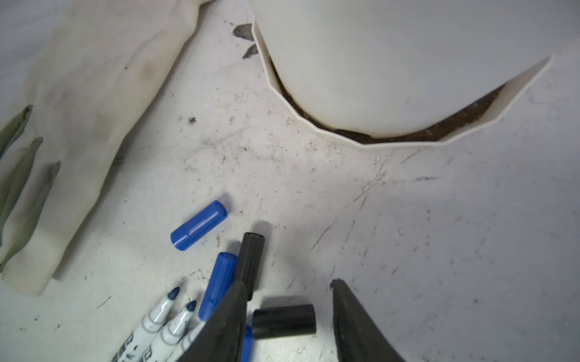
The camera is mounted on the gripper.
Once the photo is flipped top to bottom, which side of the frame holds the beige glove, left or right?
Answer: left
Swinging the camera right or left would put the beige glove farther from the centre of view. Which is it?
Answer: right
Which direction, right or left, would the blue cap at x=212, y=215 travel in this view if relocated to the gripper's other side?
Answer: right
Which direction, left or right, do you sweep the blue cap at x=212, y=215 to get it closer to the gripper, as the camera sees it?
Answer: right
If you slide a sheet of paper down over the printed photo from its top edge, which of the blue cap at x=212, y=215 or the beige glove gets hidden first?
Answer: the beige glove
